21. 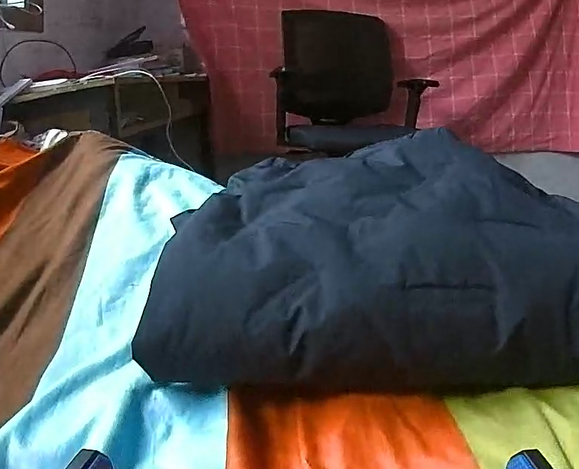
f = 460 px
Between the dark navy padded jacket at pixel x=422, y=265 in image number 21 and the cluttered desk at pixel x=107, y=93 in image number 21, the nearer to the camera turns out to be the dark navy padded jacket.
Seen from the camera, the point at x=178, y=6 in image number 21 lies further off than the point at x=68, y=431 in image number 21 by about 155.7 centimetres.
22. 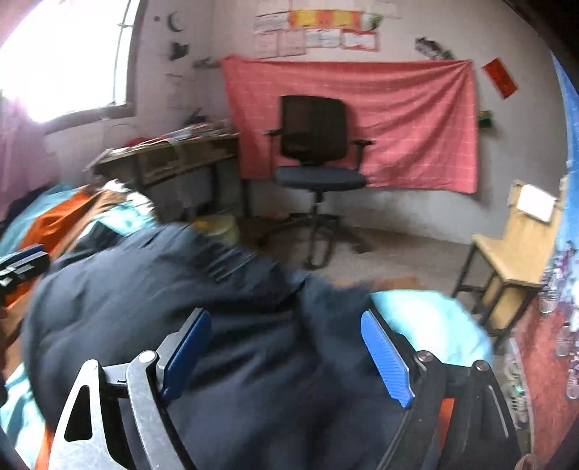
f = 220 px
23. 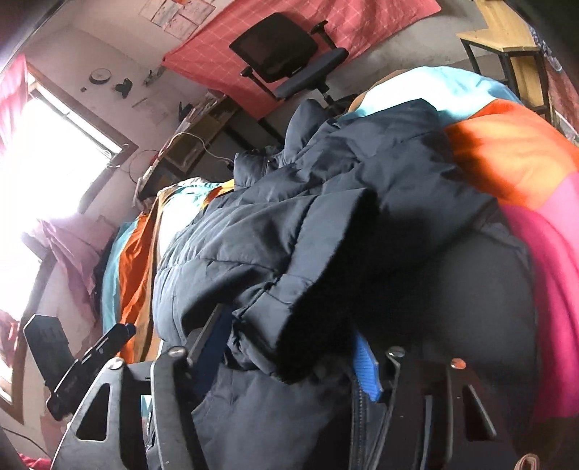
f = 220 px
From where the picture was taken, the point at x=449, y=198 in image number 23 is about 10.8 centimetres away.
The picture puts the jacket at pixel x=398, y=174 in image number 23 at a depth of 13.5 centimetres.
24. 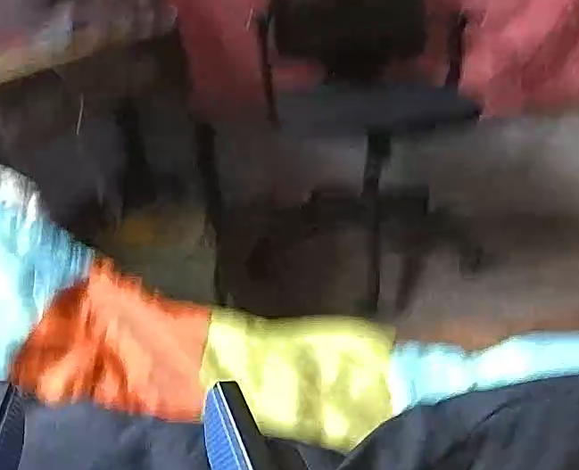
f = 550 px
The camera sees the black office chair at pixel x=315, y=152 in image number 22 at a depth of 132.4 centimetres.
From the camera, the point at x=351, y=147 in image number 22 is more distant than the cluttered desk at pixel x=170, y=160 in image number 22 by 49.2 centimetres.
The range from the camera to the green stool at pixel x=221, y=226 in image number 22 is 92.9 centimetres.
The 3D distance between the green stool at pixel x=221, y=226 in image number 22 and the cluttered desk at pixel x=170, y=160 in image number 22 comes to 39.8 centimetres.
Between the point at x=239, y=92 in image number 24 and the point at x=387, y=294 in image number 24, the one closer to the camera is the point at x=387, y=294 in image number 24.
